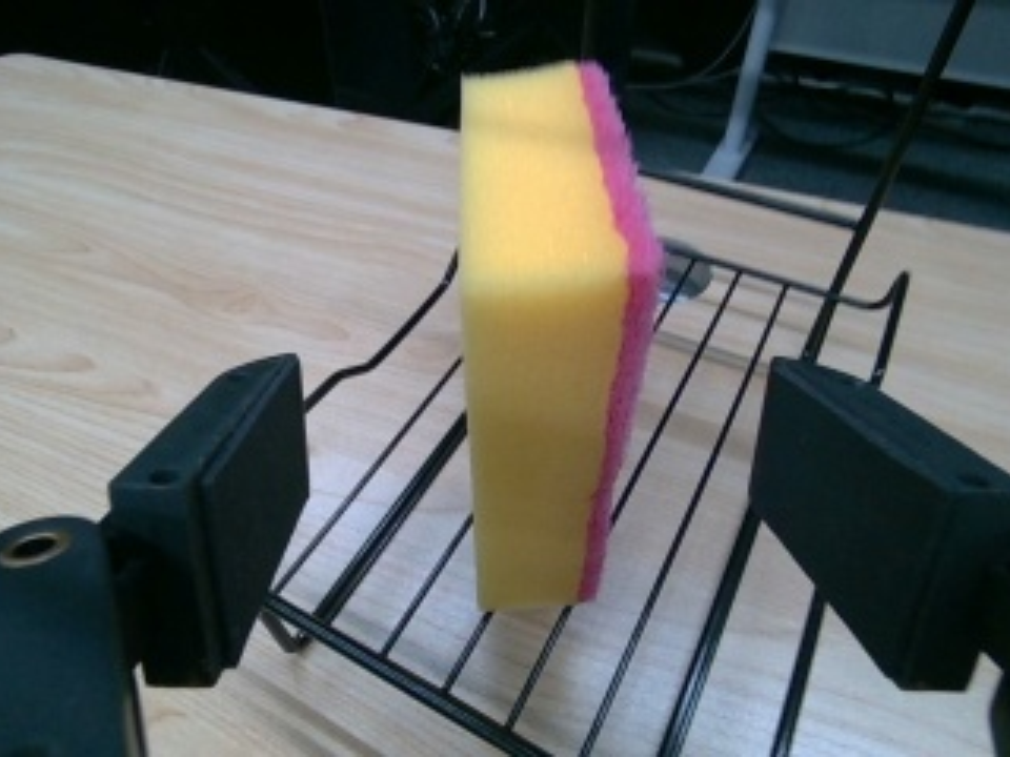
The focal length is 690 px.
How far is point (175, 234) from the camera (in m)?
0.360
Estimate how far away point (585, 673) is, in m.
0.199
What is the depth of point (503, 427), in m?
0.120
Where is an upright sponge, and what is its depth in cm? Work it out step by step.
Position in the image: (550, 332)
Edges: (466, 340), (652, 330)
Apparent span = sqrt((652 - 466)^2 + (340 - 330)^2) = 186 px
True span ≈ 2.9 cm
Distance from the camera = focal length * true span / apparent span = 690 * 2.9 / 186 = 10.8 cm
